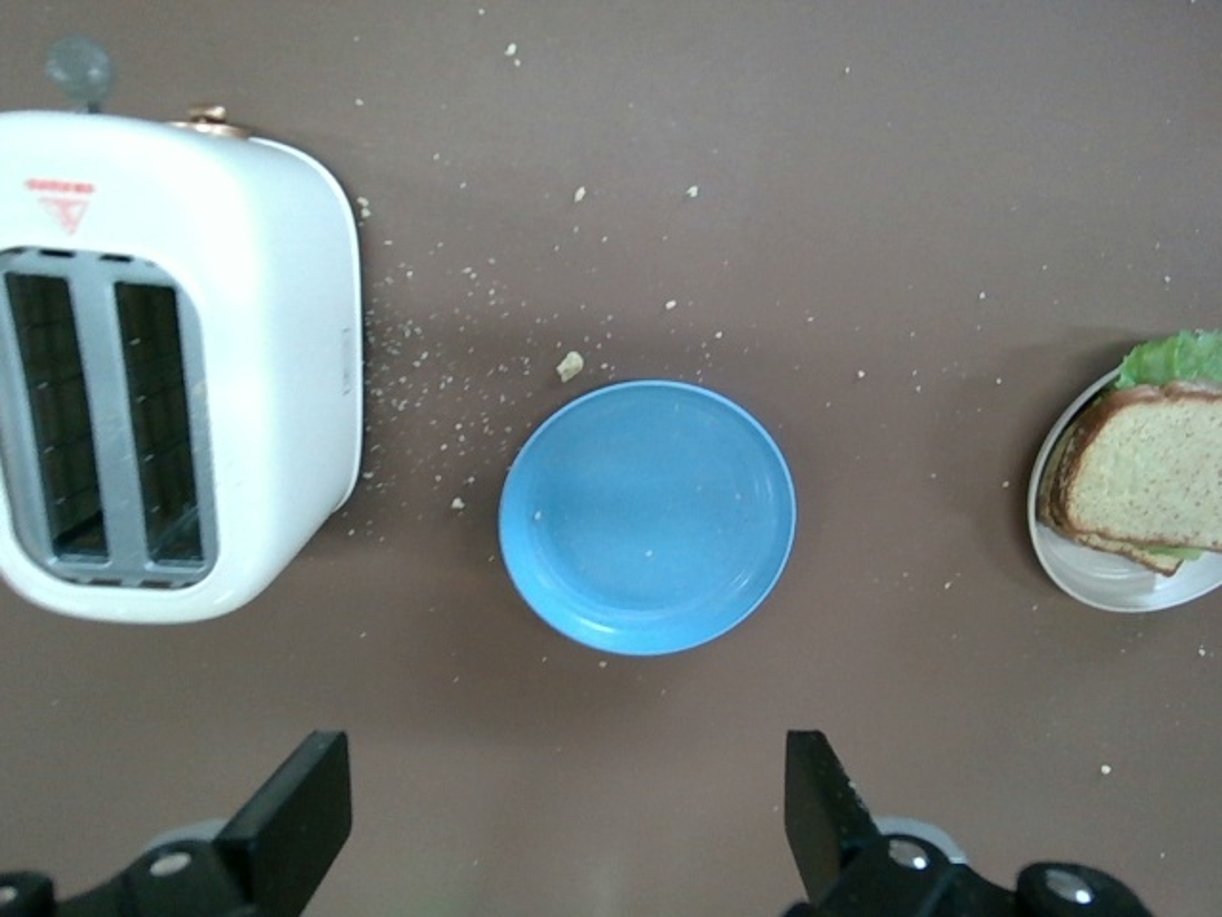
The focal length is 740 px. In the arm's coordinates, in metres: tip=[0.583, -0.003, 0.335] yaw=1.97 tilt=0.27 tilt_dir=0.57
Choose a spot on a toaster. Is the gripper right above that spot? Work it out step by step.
Toaster: pixel (180, 266)
Where the gripper would land: (574, 381)
Offset right in the image ≈ -0.152 m
Offset up in the image ≈ 0.092 m
Image right, in the arm's axes = (cos(yaw), sin(yaw)) = (cos(1.97), sin(1.97)) = (-0.389, 0.921)
Image up, in the arm's axes = (-sin(yaw), cos(yaw)) = (-0.921, -0.389)
Move = offset right * image right + offset up * image up = -0.152 * (-0.389, 0.921) + 0.092 * (-0.921, -0.389) = (-0.026, -0.176) m
Goal = tip + move = (0.583, -0.003) + (-0.026, -0.176) = (0.557, -0.179) m
Length of the move = sqrt((-0.026)^2 + (-0.176)^2) = 0.178 m
Lined up (within 0.02 m)? 0.178 >= 0.02, so no
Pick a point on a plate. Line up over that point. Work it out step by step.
Plate: pixel (652, 507)
Where the gripper would land: (574, 381)
Offset right in the image ≈ 0.050 m
Offset up in the image ≈ -0.087 m
Image right, in the arm's axes = (cos(yaw), sin(yaw)) = (cos(1.97), sin(1.97)) = (-0.389, 0.921)
Image up, in the arm's axes = (-sin(yaw), cos(yaw)) = (-0.921, -0.389)
Move = offset right * image right + offset up * image up = 0.050 * (-0.389, 0.921) + (-0.087) * (-0.921, -0.389) = (0.061, 0.080) m
Goal = tip + move = (0.583, -0.003) + (0.061, 0.080) = (0.644, 0.077) m
Length of the move = sqrt(0.061^2 + 0.080^2) = 0.101 m
Lined up before moving (within 0.02 m)? 0.101 >= 0.02, so no
